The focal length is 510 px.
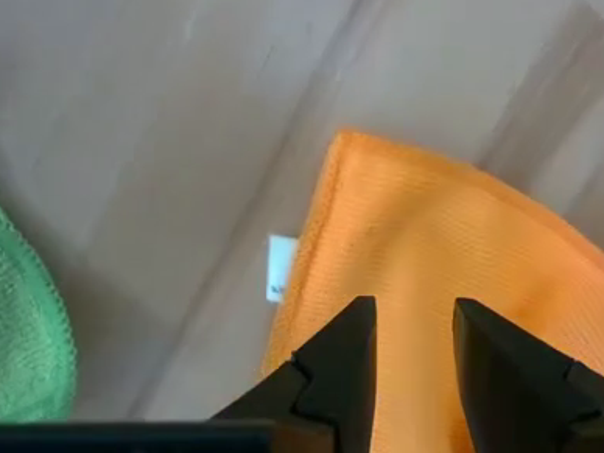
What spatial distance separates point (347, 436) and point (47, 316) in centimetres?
9.9

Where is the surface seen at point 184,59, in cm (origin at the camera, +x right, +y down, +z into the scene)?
(-2.8, -4.0, 12.6)

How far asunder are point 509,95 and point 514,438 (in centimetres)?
10.9

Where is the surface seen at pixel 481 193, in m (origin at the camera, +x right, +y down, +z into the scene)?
(0.054, -0.010, 0.146)

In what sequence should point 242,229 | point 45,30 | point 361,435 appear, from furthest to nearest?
point 242,229, point 45,30, point 361,435

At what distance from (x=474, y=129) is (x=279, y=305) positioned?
7.9 centimetres

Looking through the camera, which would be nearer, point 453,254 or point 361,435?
point 361,435

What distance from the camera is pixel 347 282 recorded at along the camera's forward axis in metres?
0.146

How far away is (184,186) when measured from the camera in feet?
0.447

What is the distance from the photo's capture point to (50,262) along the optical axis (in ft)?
0.446

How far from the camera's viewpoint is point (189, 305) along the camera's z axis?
0.147 metres

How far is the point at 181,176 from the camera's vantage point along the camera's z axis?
135 millimetres

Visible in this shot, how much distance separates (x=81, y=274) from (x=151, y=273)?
17 millimetres

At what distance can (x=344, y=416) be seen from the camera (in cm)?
6.1

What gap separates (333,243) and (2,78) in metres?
0.086

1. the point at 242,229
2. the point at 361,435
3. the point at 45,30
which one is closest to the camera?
the point at 361,435

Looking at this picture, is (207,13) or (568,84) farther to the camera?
(568,84)

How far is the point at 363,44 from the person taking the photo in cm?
13.3

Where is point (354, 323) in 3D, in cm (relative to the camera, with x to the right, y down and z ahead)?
(1.0, 1.7, 9.0)

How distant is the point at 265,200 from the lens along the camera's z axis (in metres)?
0.142

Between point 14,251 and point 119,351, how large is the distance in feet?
0.124

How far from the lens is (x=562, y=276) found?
0.502ft

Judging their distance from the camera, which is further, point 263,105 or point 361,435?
point 263,105
